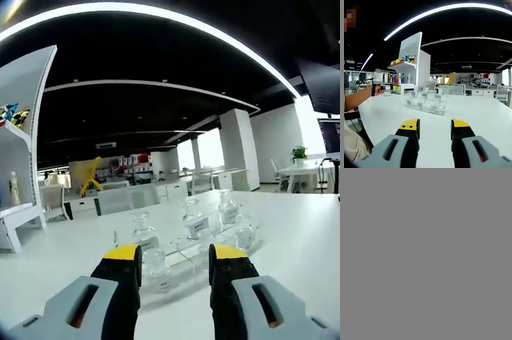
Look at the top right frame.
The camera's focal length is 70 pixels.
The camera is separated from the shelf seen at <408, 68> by 4.6 feet.
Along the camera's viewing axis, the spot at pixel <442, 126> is 0.9 feet out.
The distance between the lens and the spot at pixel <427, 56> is 12.8 feet.
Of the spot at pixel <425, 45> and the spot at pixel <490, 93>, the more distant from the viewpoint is the spot at pixel <425, 45>.
